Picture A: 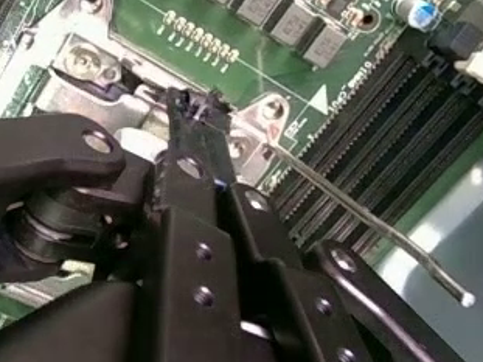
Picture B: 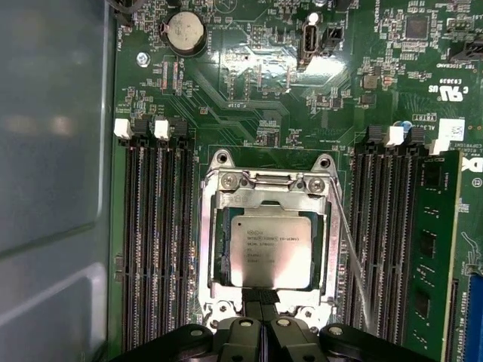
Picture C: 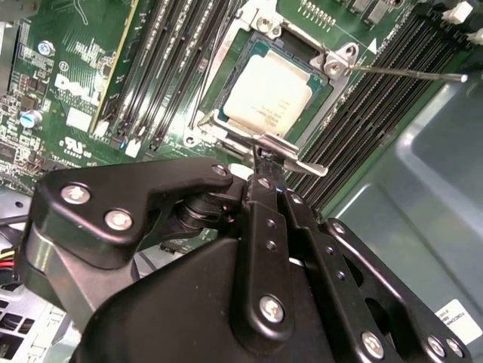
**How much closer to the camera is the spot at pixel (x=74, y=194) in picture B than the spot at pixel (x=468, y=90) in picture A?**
0.021 meters

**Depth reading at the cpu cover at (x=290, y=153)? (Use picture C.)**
0.168 meters

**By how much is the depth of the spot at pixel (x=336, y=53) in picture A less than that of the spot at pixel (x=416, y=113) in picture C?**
0.035 meters

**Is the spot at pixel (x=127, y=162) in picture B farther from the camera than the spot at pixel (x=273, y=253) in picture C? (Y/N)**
Y

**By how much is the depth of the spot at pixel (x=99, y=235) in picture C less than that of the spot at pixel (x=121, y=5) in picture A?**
0.081 meters

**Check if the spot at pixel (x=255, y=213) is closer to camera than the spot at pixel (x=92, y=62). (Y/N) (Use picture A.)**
Y

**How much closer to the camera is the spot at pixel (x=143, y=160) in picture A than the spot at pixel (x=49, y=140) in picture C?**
0.063 meters

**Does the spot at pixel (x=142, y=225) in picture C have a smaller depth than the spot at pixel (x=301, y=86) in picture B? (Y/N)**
Y

